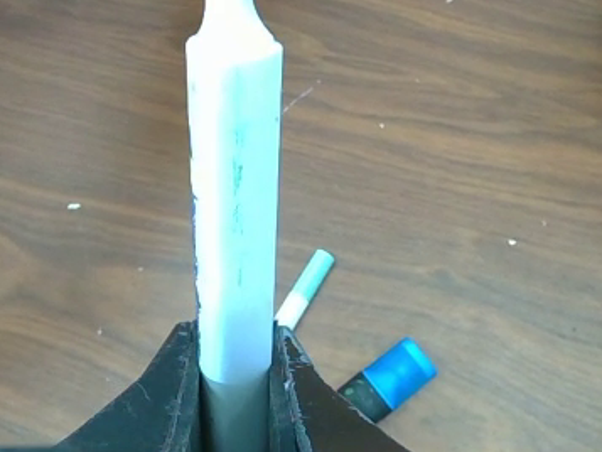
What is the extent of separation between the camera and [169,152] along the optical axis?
437 mm

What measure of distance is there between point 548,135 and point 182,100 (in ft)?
0.761

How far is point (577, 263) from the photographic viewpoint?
385 mm

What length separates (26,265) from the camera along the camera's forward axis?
42.5 centimetres

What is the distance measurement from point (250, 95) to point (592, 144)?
0.365 meters

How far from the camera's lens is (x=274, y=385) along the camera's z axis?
0.352ft

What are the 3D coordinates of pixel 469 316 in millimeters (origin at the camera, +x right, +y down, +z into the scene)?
(95, 51, 382)

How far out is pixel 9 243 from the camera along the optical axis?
16.99 inches

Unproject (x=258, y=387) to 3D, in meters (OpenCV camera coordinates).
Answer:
(-0.007, 0.027, 0.111)

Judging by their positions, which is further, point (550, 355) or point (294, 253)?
point (294, 253)

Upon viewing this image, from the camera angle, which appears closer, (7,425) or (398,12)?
(7,425)

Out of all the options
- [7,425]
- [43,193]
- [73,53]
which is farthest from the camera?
[73,53]

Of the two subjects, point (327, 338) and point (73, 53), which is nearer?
point (327, 338)

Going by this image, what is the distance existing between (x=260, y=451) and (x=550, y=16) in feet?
1.294

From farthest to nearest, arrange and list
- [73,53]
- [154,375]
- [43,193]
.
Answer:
[73,53], [43,193], [154,375]

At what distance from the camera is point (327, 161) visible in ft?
1.384

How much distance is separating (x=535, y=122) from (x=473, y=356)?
5.78 inches

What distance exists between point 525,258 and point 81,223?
0.276 meters

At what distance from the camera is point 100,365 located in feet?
1.307

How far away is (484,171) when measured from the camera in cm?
40.8

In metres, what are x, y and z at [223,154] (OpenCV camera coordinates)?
(-0.011, -0.010, 0.090)

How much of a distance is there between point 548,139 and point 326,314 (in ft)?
0.552

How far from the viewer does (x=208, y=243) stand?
0.320ft
